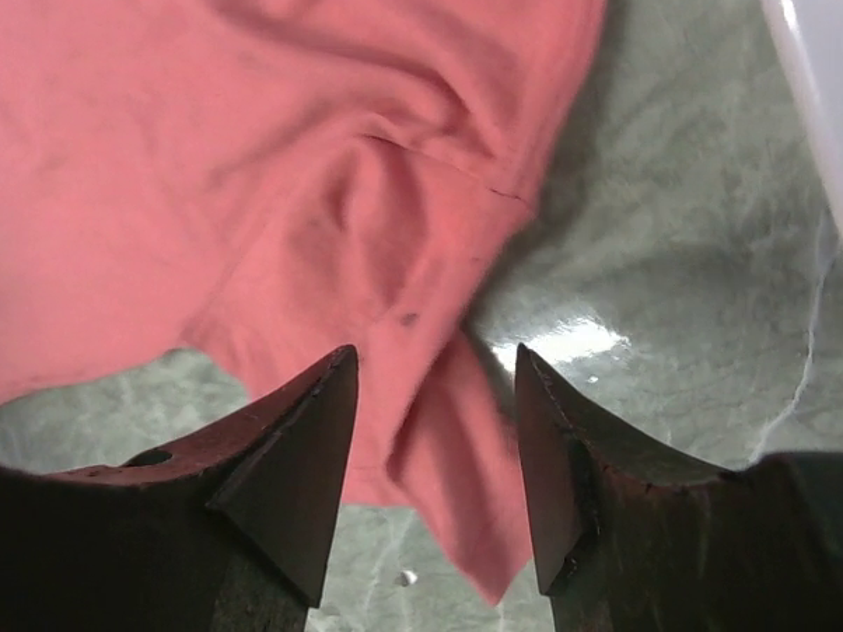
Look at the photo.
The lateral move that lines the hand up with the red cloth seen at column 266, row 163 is 2.9 inches left.
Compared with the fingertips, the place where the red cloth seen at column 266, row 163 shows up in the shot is higher.
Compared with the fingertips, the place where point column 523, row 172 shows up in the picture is higher.
